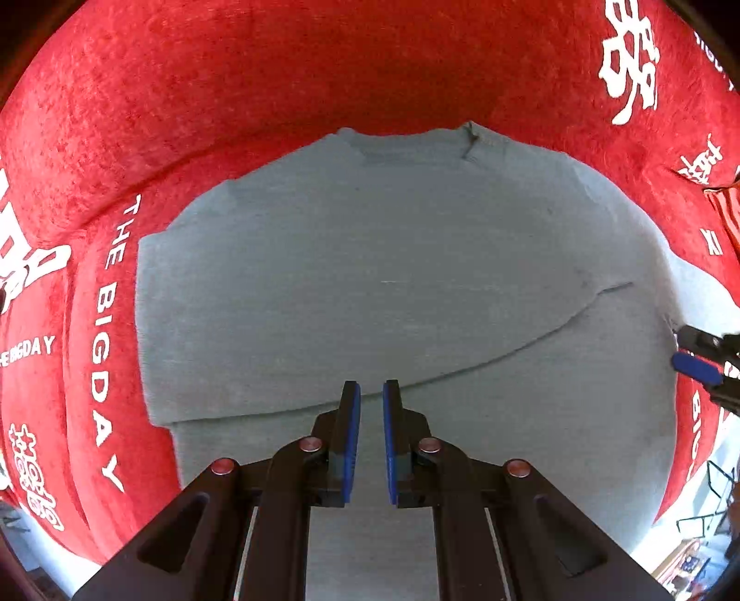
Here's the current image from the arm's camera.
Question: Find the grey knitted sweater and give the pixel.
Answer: (398, 287)

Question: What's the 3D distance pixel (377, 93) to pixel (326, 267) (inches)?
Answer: 6.8 inches

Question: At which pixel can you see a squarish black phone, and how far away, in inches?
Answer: No squarish black phone visible

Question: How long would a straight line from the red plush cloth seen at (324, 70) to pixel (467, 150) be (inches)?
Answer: 5.7 inches

